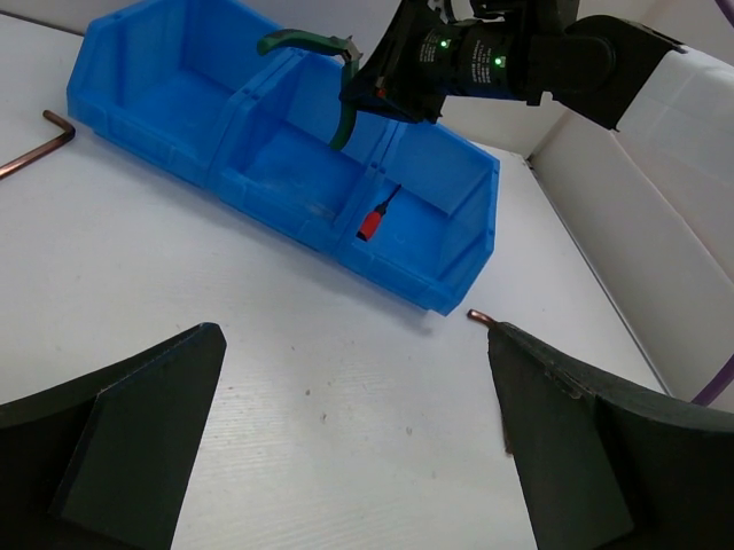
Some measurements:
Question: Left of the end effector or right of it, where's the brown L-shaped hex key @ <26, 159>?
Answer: Left

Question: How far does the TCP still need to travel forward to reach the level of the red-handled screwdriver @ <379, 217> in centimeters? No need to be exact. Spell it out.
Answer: Thirty-five centimetres

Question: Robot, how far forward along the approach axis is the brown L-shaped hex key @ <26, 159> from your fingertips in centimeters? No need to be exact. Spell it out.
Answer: Twenty-eight centimetres

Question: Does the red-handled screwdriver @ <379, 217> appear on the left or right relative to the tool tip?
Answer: Right

